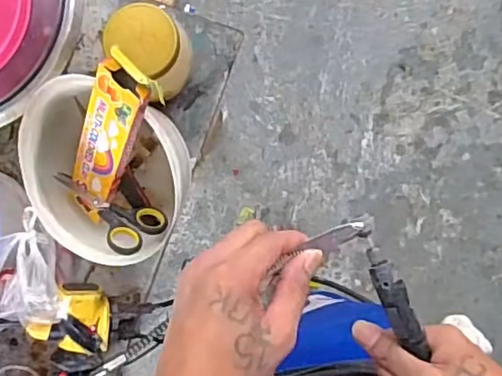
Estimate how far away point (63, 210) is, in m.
0.52
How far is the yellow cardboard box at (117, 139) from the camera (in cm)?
54.9
